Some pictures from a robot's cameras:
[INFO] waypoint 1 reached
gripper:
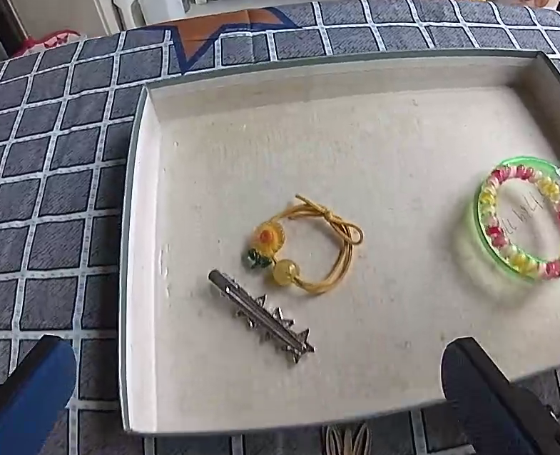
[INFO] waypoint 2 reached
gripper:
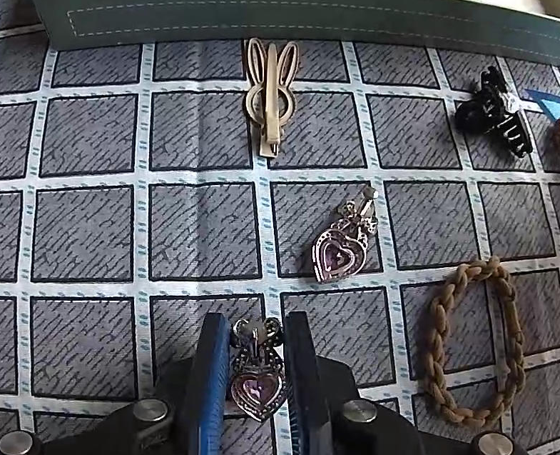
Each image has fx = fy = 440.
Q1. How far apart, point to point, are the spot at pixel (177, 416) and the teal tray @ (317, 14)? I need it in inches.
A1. Approx. 6.0 inches.

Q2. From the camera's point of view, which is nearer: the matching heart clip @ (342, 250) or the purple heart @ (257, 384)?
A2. The purple heart.

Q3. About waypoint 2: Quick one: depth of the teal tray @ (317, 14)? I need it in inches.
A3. Approx. 6.4 inches.

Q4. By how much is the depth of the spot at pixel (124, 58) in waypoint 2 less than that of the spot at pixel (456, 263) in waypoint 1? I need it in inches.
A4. 2.4 inches.

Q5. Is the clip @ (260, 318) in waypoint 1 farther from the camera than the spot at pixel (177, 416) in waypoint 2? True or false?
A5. True.

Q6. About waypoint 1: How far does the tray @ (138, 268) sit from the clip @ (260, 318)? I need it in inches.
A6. Approx. 2.7 inches.

